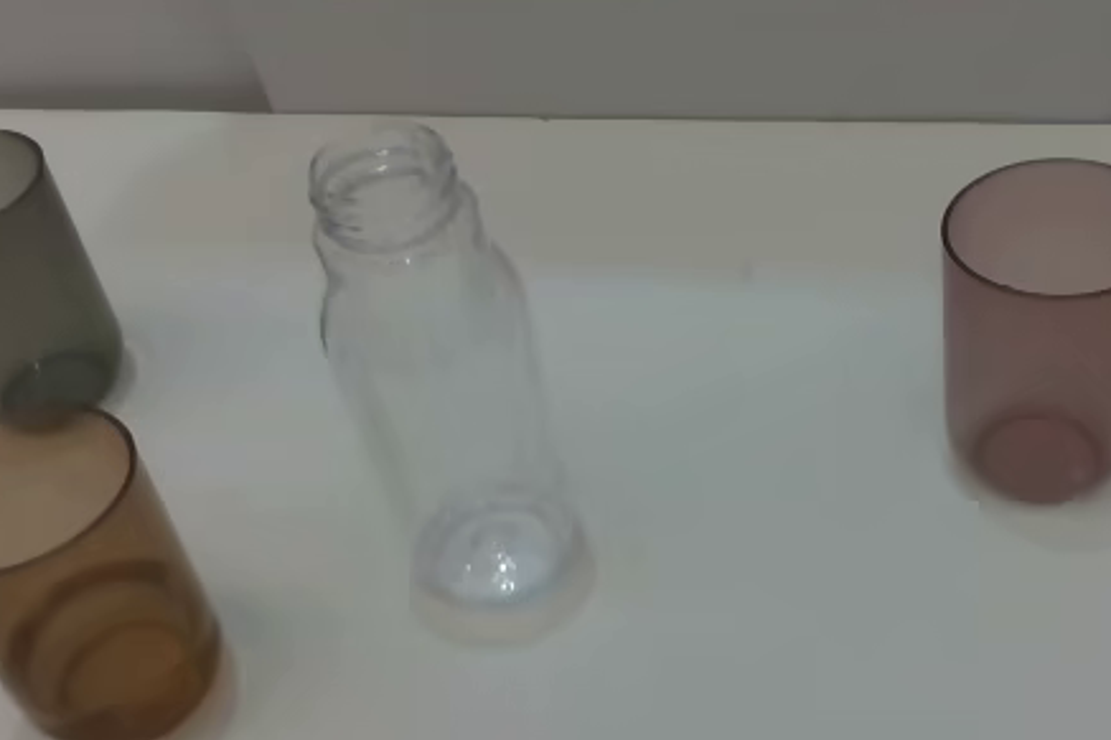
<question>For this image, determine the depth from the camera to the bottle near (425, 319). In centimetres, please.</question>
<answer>41.8 centimetres</answer>
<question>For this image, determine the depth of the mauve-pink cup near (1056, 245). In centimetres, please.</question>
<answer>51.2 centimetres</answer>
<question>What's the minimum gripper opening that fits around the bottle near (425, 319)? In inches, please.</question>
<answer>2.2 inches</answer>
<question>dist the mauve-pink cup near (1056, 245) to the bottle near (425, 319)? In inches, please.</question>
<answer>8.7 inches</answer>
